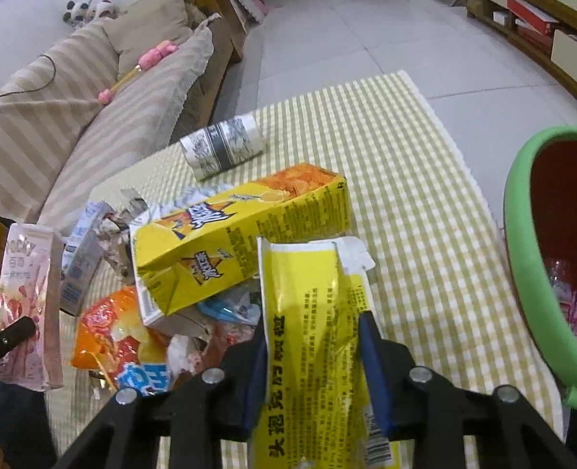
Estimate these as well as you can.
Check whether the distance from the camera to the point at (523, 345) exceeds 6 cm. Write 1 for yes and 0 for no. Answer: 1
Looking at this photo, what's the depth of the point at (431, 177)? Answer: I'd estimate 22.5 cm.
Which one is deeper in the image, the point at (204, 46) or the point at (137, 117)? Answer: The point at (204, 46) is deeper.
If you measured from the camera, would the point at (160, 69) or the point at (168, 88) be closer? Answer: The point at (168, 88) is closer.
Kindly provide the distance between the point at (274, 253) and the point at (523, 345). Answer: About 16.3 cm apart.
